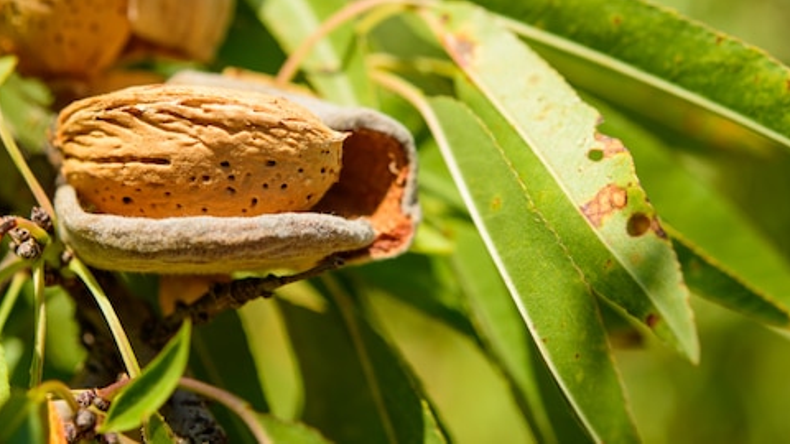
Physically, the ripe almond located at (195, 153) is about 3.1 cm in length.
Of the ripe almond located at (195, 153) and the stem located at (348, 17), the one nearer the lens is the ripe almond.
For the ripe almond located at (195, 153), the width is 1.4 cm.
